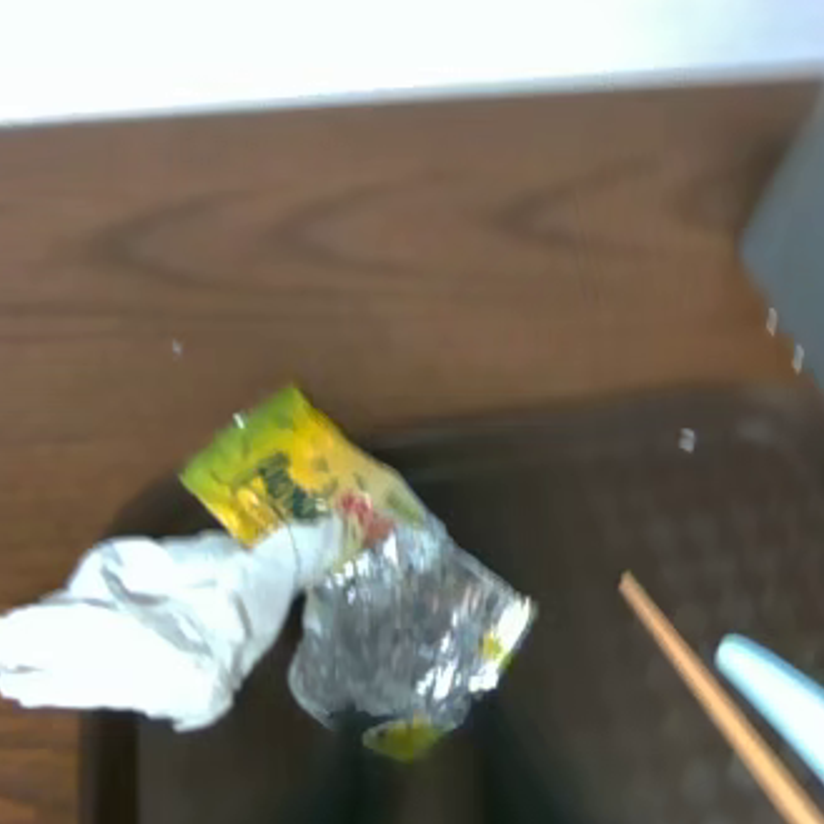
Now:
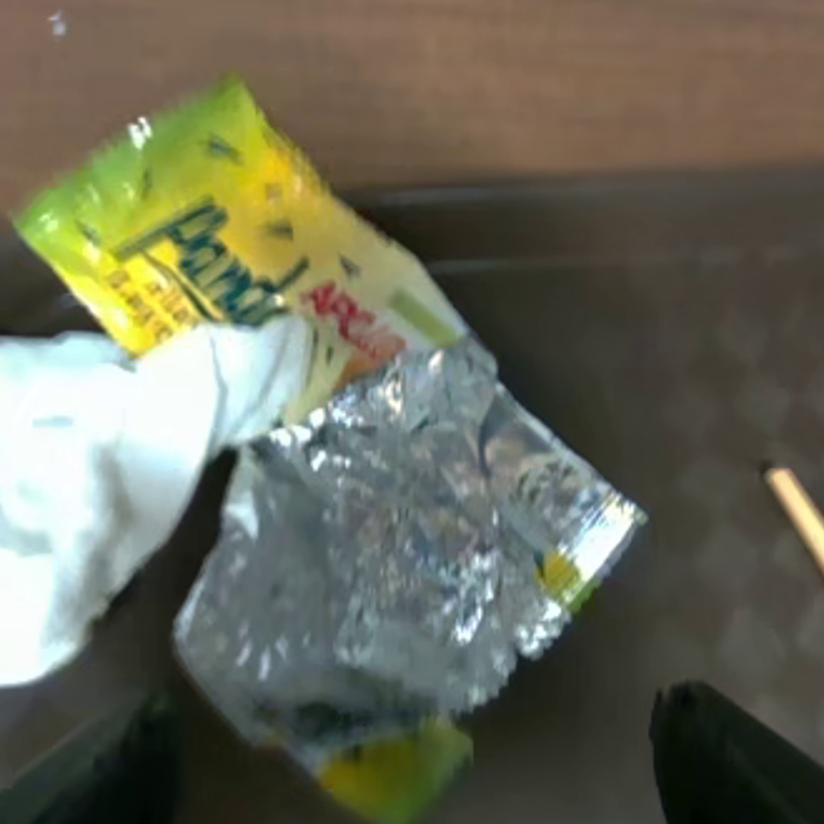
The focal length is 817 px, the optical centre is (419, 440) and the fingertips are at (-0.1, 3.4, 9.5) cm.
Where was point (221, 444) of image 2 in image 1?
[298, 589]
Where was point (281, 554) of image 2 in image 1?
[336, 647]
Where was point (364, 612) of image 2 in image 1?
[382, 673]
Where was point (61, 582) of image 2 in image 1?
[218, 669]
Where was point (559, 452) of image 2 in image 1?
[487, 581]
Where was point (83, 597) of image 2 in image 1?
[230, 677]
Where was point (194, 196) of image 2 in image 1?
[271, 451]
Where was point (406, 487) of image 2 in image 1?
[402, 607]
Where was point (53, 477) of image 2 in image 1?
[208, 614]
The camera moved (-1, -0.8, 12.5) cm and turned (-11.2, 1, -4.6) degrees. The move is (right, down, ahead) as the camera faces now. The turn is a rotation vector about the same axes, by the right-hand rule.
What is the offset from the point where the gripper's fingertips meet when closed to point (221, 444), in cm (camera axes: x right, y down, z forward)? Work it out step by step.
Match in image 1: (298, 589)
Lens distortion: small
Without the rotation = (298, 589) rotated by (11.2, -1, 4.6) degrees = (280, 417)
Parallax in x = 280 - 221 = 59 px
Pixels from centre = 280 - 419 = -139 px
Depth = (focal length × move right - pixels from centre × move ahead) / parallax = (817 × (-1) - (-139) × 12.5) / 59 = (-817 - (-1737.5)) / 59 = 920.5 / 59 = 15.6 cm
Right of the camera = (x - centre x) × depth / focal length = (221 - 419) × 15.6 / 817 = -3.8 cm
Down from the camera = (y - centre y) × depth / focal length = (444 - 440) × 15.6 / 817 = 0.1 cm
Offset = (right, down, depth) - fingertips = (-3.8, 0.1, 15.6) - (-0.1, 3.4, 9.5) = (-3.7, -3.3, 6.1) cm
If I closed now, would that point be between the fingertips? no
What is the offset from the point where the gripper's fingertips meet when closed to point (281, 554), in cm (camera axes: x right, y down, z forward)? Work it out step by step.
Match in image 1: (336, 647)
Lens distortion: small
Without the rotation = (336, 647) rotated by (11.2, -1, 4.6) degrees = (315, 476)
Parallax in y = 476 - 554 = -78 px
Pixels from centre = 476 - 440 = 36 px
Depth = (focal length × move down - pixels from centre × move ahead) / parallax = (817 × (-0.8) - 36 × 12.5) / (-78) = (-653.6 - 450) / (-78) = -1103.6 / (-78) = 14.1 cm
Right of the camera = (x - centre x) × depth / focal length = (281 - 419) × 14.1 / 817 = -2.4 cm
Down from the camera = (y - centre y) × depth / focal length = (554 - 440) × 14.1 / 817 = 2.0 cm
Offset = (right, down, depth) - fingertips = (-2.4, 2.0, 14.1) - (-0.1, 3.4, 9.5) = (-2.3, -1.4, 4.6) cm
If I closed now, would that point be between the fingertips? no
